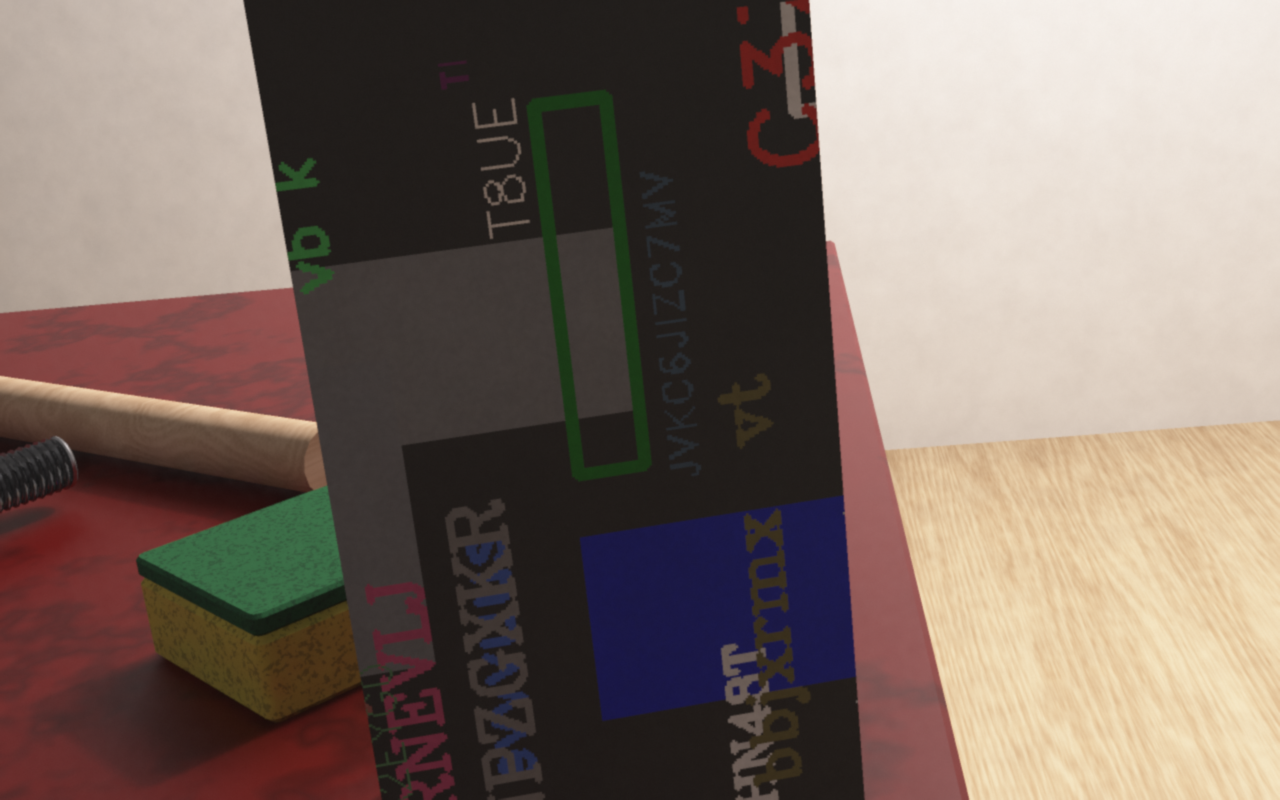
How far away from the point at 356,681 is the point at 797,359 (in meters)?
0.26

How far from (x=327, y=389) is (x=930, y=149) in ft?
8.40

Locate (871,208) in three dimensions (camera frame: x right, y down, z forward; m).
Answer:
(0.384, -0.317, 2.692)

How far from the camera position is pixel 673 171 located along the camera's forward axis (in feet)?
0.58

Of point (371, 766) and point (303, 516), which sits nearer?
point (371, 766)

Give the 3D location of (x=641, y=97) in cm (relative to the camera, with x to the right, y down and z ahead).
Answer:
(0.0, -3.3, 17.5)

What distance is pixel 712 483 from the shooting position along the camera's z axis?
0.19 meters

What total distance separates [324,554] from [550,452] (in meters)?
0.26

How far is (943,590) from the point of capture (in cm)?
226.9

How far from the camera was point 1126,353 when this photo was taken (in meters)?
2.74

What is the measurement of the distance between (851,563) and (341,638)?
5.77 inches

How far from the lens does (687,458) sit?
0.19m

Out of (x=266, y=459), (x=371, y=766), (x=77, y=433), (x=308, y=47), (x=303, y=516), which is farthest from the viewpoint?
(x=77, y=433)

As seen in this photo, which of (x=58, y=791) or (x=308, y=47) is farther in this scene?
(x=58, y=791)

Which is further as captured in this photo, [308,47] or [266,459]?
[266,459]

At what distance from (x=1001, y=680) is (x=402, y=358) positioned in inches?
75.72

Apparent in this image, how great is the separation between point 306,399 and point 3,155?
231.3 cm

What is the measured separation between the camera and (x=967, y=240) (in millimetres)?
2699

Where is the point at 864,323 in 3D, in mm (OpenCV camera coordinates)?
(381, -130, 2754)

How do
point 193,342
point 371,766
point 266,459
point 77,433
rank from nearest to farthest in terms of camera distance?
point 371,766, point 266,459, point 77,433, point 193,342

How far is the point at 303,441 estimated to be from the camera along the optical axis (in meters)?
0.55

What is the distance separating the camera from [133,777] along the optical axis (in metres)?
0.39

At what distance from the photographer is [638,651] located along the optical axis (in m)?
0.19
